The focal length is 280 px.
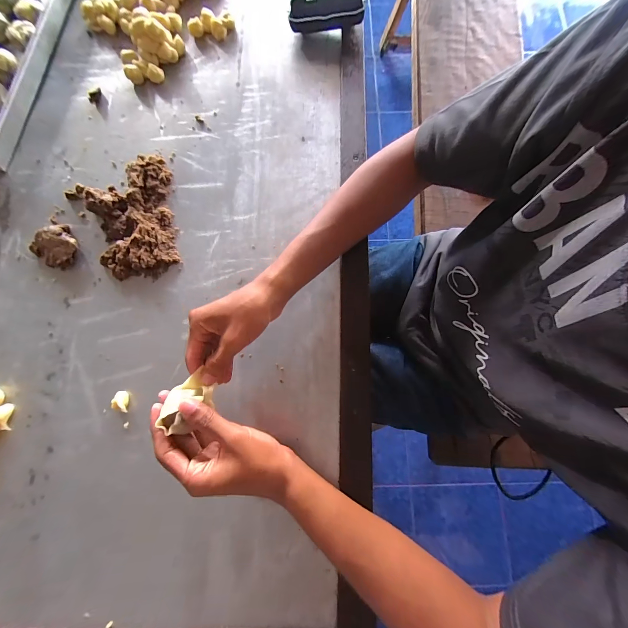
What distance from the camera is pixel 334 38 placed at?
1.436 feet

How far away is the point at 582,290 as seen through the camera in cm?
19.2

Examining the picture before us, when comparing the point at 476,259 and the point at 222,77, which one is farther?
the point at 222,77

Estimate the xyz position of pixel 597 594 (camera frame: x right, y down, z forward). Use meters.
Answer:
(0.199, 0.196, 0.199)

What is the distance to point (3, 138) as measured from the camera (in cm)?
37.8

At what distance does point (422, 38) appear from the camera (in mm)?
748

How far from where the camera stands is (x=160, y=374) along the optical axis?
0.344 meters

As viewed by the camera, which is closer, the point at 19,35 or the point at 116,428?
the point at 116,428

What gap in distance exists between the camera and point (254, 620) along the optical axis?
29.7 centimetres

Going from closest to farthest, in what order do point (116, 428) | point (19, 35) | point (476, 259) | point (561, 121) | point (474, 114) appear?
1. point (561, 121)
2. point (474, 114)
3. point (476, 259)
4. point (116, 428)
5. point (19, 35)

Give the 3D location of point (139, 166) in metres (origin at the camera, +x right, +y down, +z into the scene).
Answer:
(-0.233, -0.197, 0.381)

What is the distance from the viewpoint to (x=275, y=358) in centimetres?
35.0

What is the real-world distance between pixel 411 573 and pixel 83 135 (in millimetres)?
657

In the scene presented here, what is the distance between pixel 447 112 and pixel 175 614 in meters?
0.582

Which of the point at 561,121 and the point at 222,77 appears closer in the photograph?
the point at 561,121

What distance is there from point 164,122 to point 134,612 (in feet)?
1.964

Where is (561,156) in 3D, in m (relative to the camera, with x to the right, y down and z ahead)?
(0.177, -0.113, 0.203)

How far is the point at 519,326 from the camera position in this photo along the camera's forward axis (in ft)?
0.851

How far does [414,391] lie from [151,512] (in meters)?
0.365

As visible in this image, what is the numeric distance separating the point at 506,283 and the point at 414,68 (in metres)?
0.795

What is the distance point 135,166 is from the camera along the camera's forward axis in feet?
1.254

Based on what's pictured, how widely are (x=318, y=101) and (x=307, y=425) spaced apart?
447mm

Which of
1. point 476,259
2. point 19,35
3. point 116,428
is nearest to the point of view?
point 476,259
